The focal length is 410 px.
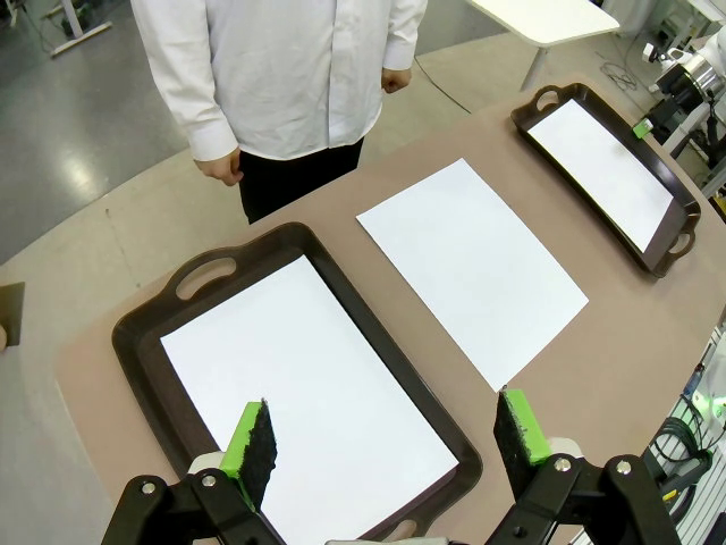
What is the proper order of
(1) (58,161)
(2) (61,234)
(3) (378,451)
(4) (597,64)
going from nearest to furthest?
(3) (378,451) → (2) (61,234) → (1) (58,161) → (4) (597,64)

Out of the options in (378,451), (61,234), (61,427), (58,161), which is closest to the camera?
(378,451)

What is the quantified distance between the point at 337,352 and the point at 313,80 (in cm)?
40.8

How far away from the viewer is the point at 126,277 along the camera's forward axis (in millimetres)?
1379

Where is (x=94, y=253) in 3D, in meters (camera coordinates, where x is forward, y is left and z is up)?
(1.404, 1.069, 0.094)

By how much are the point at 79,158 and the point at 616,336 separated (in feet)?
6.958

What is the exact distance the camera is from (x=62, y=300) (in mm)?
1315

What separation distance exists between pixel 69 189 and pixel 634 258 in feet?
6.718

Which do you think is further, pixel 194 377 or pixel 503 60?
pixel 503 60

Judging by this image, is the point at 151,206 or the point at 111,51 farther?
the point at 111,51

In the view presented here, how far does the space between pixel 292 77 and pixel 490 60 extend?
2.156m

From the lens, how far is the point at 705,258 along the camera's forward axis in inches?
24.00

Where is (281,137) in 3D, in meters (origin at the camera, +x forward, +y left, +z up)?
(0.664, 0.135, 0.237)

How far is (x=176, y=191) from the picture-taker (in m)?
1.539

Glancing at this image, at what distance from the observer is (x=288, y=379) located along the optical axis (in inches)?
18.01

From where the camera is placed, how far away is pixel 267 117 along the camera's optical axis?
612mm

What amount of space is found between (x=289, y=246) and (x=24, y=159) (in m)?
2.039

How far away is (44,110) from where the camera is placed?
1.685 m

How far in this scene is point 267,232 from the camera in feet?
1.651

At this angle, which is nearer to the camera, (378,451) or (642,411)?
(378,451)

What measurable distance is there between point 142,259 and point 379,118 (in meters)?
1.254

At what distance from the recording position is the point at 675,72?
0.514m

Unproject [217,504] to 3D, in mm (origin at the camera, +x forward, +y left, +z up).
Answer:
(81, 34, -53)
